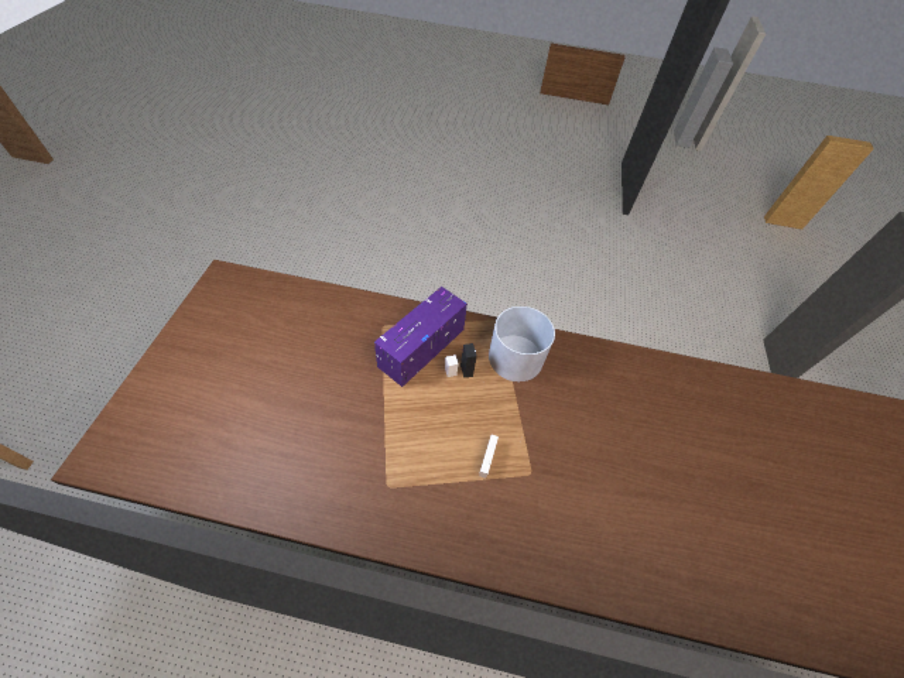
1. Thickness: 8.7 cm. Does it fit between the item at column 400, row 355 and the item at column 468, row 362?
Nope
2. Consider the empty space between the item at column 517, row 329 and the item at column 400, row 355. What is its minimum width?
Around 8.1 cm
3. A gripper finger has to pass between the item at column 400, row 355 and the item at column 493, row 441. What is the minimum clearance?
Around 22.7 cm
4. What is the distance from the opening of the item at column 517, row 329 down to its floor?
Around 11.1 cm
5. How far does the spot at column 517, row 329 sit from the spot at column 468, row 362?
Around 18.3 cm
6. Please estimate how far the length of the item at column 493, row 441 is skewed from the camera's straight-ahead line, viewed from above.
Around 13°
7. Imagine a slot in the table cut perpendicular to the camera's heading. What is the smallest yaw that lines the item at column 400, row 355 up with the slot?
Around 50°
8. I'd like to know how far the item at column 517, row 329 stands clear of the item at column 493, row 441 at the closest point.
Around 15.9 cm
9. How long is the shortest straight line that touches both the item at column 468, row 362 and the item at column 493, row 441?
Around 15.9 cm
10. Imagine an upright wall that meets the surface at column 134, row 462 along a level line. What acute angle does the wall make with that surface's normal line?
Around 0°
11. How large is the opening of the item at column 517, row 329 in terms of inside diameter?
Around 12.9 cm
